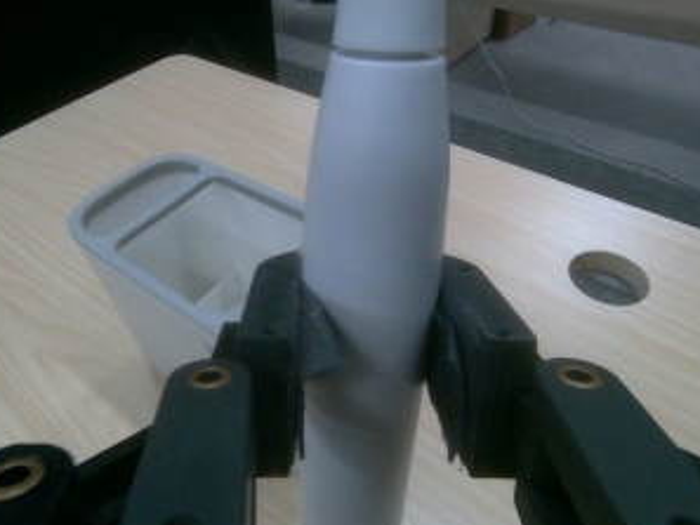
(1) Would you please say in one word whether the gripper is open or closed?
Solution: Closed
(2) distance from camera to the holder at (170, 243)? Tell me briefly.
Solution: 0.264 m.
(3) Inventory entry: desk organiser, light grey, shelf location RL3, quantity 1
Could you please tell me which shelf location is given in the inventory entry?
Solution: The shelf location is RL3.
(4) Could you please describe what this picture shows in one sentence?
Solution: A dark two-fingered gripper is holding a smooth, white, rounded object upright above a light wood-grain table, with a pale divided container on the left and a round hole in the tabletop on the right.
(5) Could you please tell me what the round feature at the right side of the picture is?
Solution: It is a round hole cut through the tabletop.
